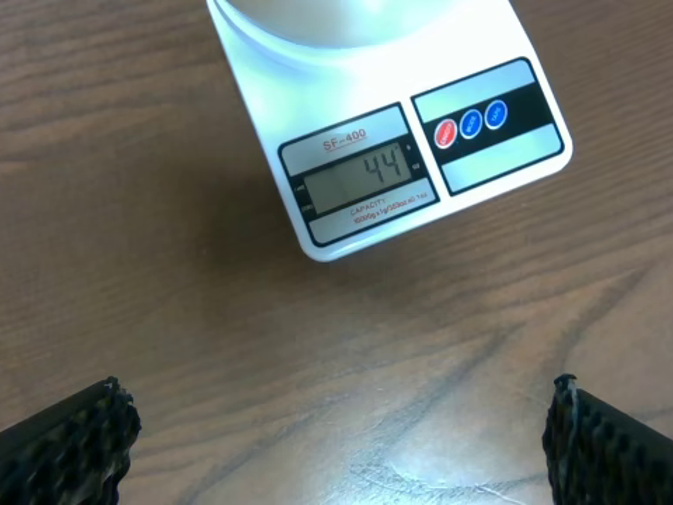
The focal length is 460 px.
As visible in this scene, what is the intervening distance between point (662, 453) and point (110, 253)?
0.23 m

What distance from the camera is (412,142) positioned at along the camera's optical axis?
0.23m

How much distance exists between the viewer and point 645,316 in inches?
9.25

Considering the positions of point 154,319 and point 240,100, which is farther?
point 240,100

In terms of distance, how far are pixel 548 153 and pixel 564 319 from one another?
8.7 cm

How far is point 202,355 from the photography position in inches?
8.80

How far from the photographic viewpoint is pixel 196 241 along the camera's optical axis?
0.23 metres

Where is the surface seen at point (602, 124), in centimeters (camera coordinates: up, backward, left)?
(7.3, -25.4, -15.0)

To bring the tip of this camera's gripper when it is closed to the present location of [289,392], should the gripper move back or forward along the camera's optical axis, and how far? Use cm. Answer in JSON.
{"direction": "forward", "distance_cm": 12.7}

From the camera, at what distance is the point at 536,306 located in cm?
23.4

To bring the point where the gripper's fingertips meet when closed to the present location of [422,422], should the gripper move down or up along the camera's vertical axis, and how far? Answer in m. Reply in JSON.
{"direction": "down", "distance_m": 0.050}

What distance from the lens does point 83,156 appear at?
0.787 feet

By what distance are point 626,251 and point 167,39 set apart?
27.7cm

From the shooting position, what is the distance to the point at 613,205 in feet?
0.81

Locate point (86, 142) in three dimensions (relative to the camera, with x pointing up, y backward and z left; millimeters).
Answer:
(58, -241, 132)

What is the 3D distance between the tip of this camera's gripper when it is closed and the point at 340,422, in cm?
13.4

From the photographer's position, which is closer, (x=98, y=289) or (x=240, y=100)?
(x=98, y=289)

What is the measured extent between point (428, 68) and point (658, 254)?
0.521 ft

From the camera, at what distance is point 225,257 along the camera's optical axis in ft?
0.76

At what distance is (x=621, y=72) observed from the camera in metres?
0.26

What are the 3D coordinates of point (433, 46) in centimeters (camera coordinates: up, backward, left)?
(10.7, -23.7, -5.1)

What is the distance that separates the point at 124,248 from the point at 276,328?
0.288 ft

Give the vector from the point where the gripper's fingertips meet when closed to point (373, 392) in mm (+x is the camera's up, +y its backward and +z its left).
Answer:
(-35, -128, -18)

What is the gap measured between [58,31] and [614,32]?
1.051 feet
